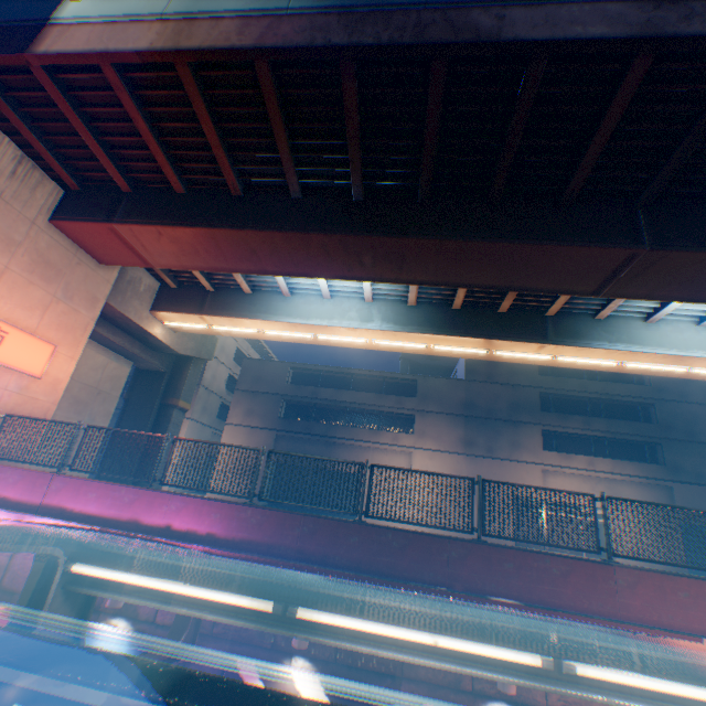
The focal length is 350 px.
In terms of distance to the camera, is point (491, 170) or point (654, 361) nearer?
point (491, 170)

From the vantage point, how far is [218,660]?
6598mm

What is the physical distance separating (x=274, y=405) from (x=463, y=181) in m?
24.7

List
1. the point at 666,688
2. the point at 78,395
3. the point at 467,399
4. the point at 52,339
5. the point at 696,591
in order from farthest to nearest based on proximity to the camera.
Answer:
the point at 467,399 > the point at 78,395 > the point at 52,339 > the point at 696,591 > the point at 666,688

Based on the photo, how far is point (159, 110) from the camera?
8539 millimetres

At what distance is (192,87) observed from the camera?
7707 millimetres

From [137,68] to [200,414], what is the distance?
27708 millimetres

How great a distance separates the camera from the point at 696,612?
624cm

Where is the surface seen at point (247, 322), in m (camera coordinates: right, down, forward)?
(-4.56, -1.31, 15.27)

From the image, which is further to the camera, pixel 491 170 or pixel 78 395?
pixel 78 395

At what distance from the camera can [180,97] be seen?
8.32 metres

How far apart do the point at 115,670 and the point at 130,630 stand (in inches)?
325

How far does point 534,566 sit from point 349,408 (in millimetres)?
23872

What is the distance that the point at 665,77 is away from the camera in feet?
21.9

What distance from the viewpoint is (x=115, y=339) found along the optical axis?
612 inches

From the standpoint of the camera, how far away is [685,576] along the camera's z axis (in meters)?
6.45

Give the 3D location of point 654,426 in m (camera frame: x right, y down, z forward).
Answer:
(22.78, 5.54, 26.66)

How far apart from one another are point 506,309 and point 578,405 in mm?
19847

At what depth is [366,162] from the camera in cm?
909

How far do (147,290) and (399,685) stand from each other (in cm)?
1574

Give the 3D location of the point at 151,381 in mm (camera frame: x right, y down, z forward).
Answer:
(-10889, 1522, 19094)

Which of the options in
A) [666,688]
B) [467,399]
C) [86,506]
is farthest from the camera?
[467,399]
